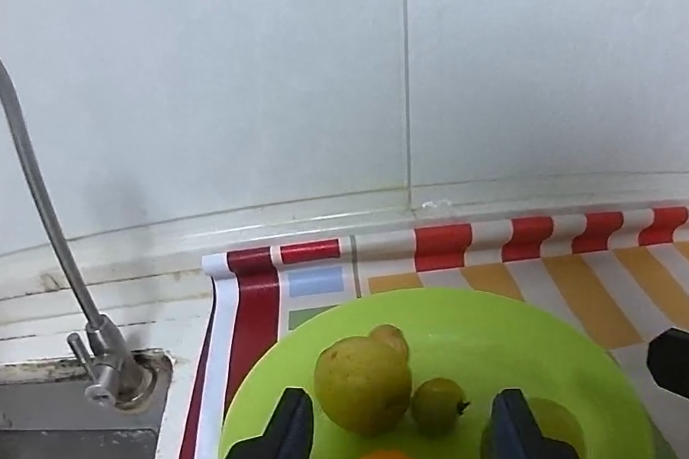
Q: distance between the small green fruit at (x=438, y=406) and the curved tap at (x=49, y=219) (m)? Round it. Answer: 0.23
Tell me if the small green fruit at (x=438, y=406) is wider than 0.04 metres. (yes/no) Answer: no
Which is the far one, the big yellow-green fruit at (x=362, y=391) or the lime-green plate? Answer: lime-green plate
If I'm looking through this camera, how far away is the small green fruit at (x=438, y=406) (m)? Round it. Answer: 0.23
